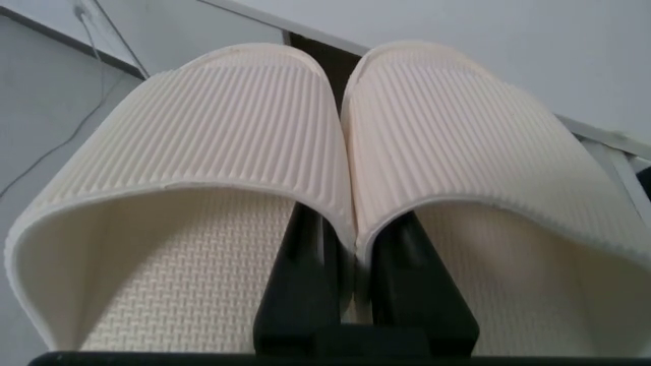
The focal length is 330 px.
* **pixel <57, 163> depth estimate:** 110.2 cm
